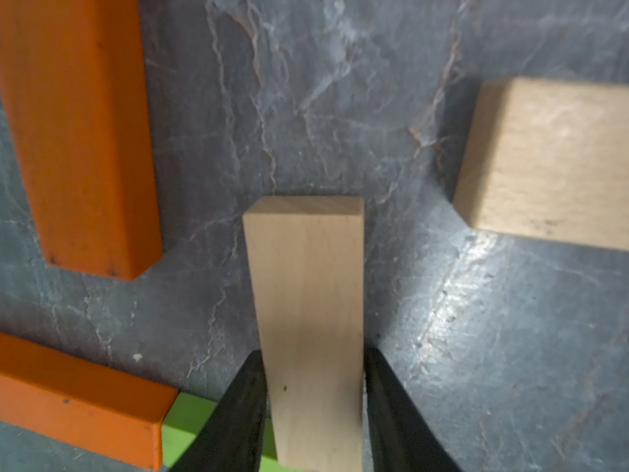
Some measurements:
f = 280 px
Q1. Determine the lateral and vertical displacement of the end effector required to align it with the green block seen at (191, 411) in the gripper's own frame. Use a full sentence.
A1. It's 5.2 cm left and 3.1 cm down in the gripper's frame.

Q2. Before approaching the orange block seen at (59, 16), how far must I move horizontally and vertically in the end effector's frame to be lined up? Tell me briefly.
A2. It's 5.6 cm left and 9.6 cm up.

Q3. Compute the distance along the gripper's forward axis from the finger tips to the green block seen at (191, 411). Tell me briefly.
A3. The green block seen at (191, 411) is 0.6 cm ahead.

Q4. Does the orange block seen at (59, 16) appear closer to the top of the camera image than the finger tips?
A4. Yes.

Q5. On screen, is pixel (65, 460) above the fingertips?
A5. No.

